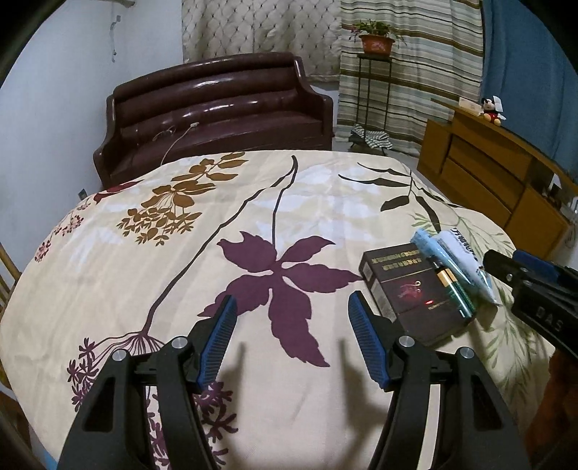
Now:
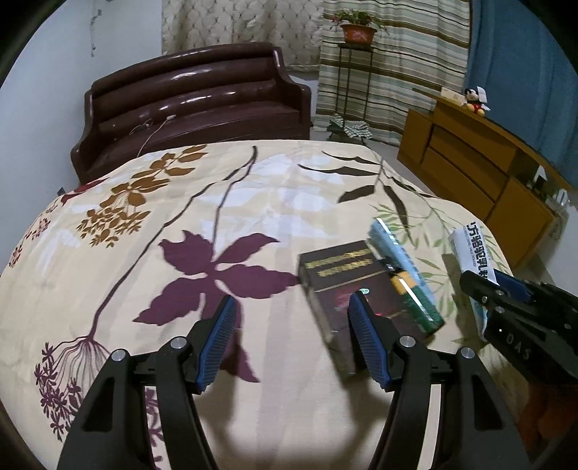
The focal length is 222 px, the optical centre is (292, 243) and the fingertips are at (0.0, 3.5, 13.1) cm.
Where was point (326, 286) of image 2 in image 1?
[389, 278]
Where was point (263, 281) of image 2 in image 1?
[327, 277]
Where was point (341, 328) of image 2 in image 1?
[402, 311]
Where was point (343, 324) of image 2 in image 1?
[403, 309]
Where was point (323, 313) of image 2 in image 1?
[387, 300]
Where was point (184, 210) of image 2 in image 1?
[238, 212]
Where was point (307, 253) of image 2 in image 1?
[370, 251]
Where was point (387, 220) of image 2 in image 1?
[424, 227]
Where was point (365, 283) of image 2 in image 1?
[418, 277]
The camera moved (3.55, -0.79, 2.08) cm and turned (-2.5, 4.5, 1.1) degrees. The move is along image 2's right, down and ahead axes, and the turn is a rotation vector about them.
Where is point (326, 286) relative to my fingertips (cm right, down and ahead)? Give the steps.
In image 1: (389, 278)
Lens distortion: too large to triangulate
Estimated depth: about 13.7 cm
Right of the camera = (x - centre x) * depth / focal length = (326 - 292) * 13.7 / 222 = 2.1 cm
Down from the camera = (y - centre y) * depth / focal length = (286 - 243) * 13.7 / 222 = 2.7 cm
From the fingertips = (right, down, depth) - fingertips = (2.1, 2.7, 13.7) - (0.0, 3.5, 13.1) = (2.1, -0.8, 0.6) cm
Is that point where the fingertips would close? maybe
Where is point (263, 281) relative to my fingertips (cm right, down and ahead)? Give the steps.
In image 1: (327, 277)
Lens distortion: small
Corrected for the turn = (327, 277) rotated by (2.5, -4.5, -1.1) degrees = (310, 266)
Shift in x = 310 - 263 = 47 px
Pixels from centre = 310 - 292 = 18 px
Depth = (focal length * move right - pixels from centre * move ahead) / shift = (222 * 3.55 - 18 * 2.08) / 47 = (788.1 - 37.44) / 47 = 750.66 / 47 = 16.0 cm
Right of the camera = (x - centre x) * depth / focal length = (263 - 292) * 16.0 / 222 = -2.1 cm
Down from the camera = (y - centre y) * depth / focal length = (281 - 243) * 16.0 / 222 = 2.7 cm
From the fingertips = (right, down, depth) - fingertips = (-2.1, 2.7, 16.0) - (0.0, 3.5, 13.1) = (-2.1, -0.8, 2.9) cm
Is that point where the fingertips would close? no
